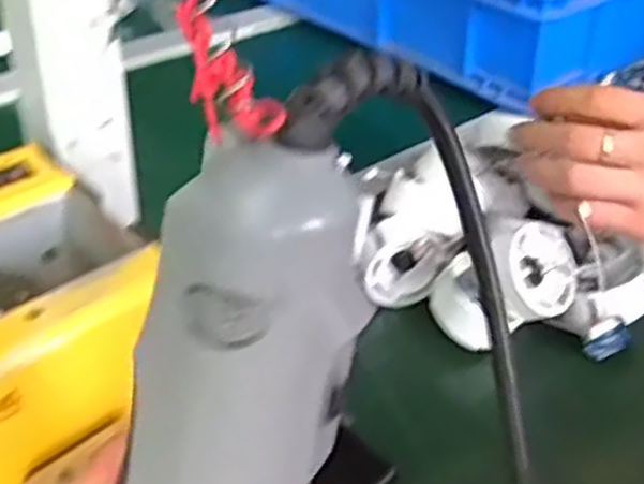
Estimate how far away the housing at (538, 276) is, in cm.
48.4
